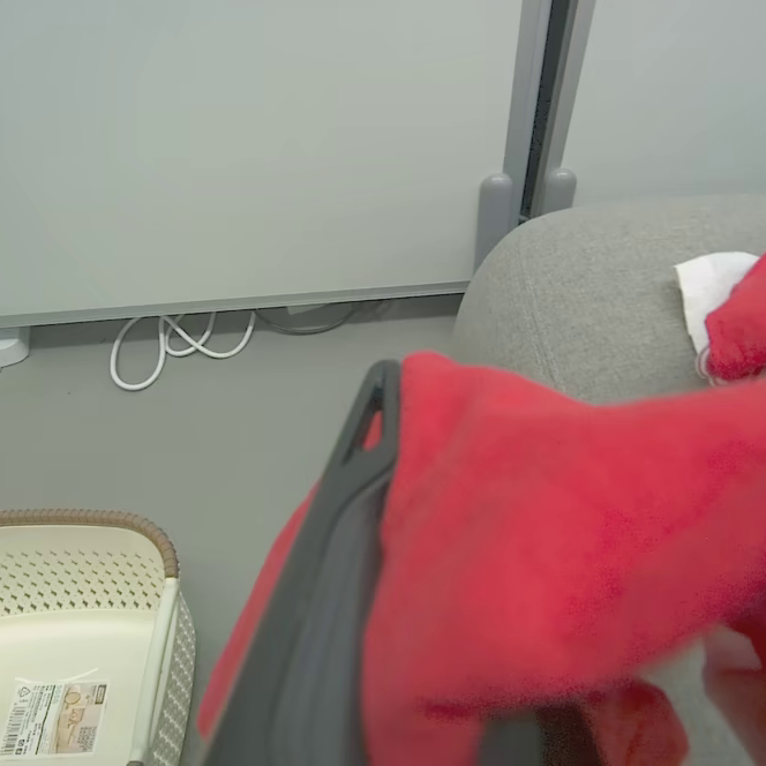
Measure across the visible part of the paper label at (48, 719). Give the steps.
Physical size: about 8.4 cm
Opposite edges: (6, 722), (102, 717)
Size in pixels = sqrt((102 - 6)^2 + (722 - 717)^2) = 96 px
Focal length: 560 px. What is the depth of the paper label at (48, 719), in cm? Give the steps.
Distance = focal length * physical size / size in pixels = 560 * 8.4 / 96 = 49.0 cm
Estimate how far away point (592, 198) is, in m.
0.721
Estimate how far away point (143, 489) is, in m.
0.646
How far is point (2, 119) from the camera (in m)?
0.573
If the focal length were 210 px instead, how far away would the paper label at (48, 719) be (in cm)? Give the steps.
Distance = focal length * physical size / size in pixels = 210 * 8.4 / 96 = 18.4 cm
